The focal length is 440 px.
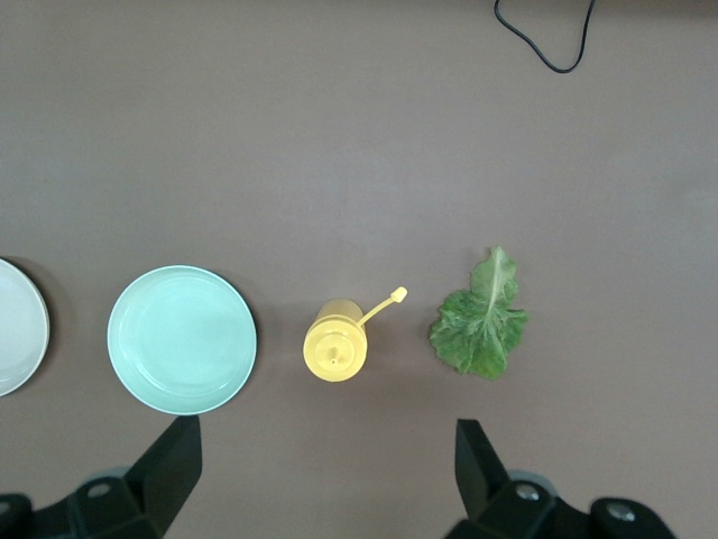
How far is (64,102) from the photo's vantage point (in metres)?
0.57

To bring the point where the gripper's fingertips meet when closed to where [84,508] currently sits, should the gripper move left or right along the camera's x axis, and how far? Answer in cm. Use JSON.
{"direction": "left", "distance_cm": 5.3}

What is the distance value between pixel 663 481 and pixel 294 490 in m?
0.51

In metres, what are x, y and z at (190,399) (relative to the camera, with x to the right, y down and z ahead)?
(-0.231, 0.172, 0.583)

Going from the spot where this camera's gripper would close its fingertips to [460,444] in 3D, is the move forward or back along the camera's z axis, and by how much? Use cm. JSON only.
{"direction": "back", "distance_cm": 2.4}

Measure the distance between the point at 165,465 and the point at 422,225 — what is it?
0.49 metres

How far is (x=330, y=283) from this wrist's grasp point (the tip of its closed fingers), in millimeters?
421

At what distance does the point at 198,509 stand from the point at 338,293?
366 millimetres

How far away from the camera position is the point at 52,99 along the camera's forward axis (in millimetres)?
575

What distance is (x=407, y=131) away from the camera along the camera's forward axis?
0.57m

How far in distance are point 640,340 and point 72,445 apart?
0.80 metres

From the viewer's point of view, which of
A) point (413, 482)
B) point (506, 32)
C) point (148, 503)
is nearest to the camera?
point (148, 503)

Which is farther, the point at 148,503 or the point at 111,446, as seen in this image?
the point at 111,446

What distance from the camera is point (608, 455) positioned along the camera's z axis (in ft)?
1.93

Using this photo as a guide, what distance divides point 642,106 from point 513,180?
7.53 inches

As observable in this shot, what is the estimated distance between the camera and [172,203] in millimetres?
580

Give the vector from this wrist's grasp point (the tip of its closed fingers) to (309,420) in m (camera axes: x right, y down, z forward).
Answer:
(-0.061, 0.145, 0.431)

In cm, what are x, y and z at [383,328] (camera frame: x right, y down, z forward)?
(2.9, 7.6, 58.4)

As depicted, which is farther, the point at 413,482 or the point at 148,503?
the point at 413,482

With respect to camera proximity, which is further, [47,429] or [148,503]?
[47,429]

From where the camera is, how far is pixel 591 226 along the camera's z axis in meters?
0.57

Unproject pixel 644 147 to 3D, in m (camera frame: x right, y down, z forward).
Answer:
(0.369, -0.162, 0.561)

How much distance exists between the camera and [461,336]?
56.9 centimetres

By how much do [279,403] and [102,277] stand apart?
0.974 feet

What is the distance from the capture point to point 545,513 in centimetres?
9.7

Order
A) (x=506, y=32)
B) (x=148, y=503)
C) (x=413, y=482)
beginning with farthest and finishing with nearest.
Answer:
(x=413, y=482) > (x=506, y=32) > (x=148, y=503)

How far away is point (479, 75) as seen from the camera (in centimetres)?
56.0
